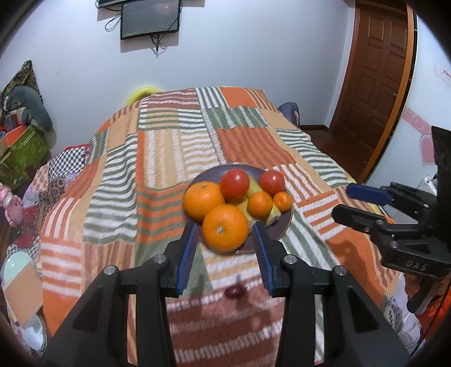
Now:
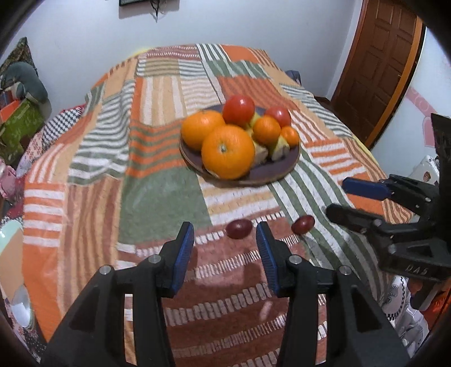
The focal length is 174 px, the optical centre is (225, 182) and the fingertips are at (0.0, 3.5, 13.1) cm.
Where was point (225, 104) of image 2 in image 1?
[223, 177]
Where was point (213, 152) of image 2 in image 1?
[212, 232]
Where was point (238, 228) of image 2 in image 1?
[234, 293]
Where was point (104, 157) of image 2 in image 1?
[114, 218]
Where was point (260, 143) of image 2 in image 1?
[254, 216]
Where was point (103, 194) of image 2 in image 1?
[119, 259]
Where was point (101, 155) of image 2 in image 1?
[111, 217]
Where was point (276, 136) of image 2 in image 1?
[268, 210]
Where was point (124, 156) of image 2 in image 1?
[133, 221]
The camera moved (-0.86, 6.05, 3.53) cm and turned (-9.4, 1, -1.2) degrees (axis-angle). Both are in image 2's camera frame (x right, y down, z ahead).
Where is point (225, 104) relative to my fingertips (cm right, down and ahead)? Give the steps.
In image 1: (223, 177)
Lens distortion: too large to triangulate
Depth by eye ≈ 21.8 cm
Right of the camera ≈ 0.0 cm
Down from the camera ≈ -10.6 cm
From the fingertips = (right, down, depth) - fingertips = (0.0, -10.6, 21.8) - (0.0, 3.5, 13.1) = (0.0, -14.1, 8.7) cm
Would closing now pinch that exact spot? no
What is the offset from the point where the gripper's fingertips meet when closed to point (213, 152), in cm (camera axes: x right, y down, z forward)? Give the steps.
In image 1: (212, 232)
Lens distortion: small
With the camera's turn undone = (212, 232) rotated by (9.4, -1, 1.2) degrees = (209, 202)
Shift in y = 202 - 152 = 50 px
Pixels from centre = 202 - 182 = 20 px
Depth = (focal length * move down - pixels from centre * move ahead) / shift = (174 * 6.05 - 20 * 3.53) / 50 = (1052.7 - 70.6) / 50 = 982.1 / 50 = 19.6 cm
Right of the camera = (x - centre x) * depth / focal length = (213 - 225) * 19.6 / 174 = -1.4 cm
Down from the camera = (y - centre y) * depth / focal length = (152 - 182) * 19.6 / 174 = -3.4 cm
From the fingertips = (right, down, depth) - fingertips = (-1.4, -3.4, 19.6) - (0.0, 3.5, 13.1) = (-1.4, -6.9, 6.5) cm
Would closing now pinch that exact spot? no
